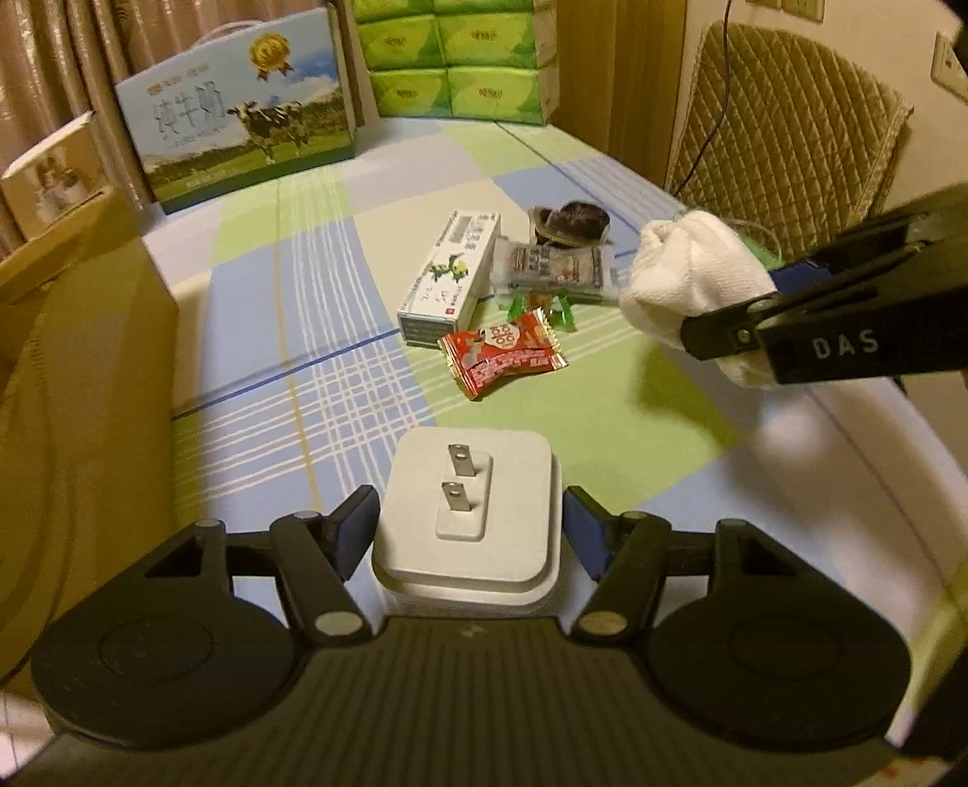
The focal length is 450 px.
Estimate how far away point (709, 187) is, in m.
0.739
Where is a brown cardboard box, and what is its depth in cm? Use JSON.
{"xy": [89, 315], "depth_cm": 17.3}
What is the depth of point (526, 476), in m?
0.143
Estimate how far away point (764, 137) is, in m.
0.578
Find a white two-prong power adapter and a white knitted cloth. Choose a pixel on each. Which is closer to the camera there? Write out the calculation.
White two-prong power adapter: at (469, 528), depth ≈ 13.0 cm
White knitted cloth: at (694, 266), depth ≈ 16.2 cm
Compare the depths: 13.0 < 16.2
Answer: white two-prong power adapter
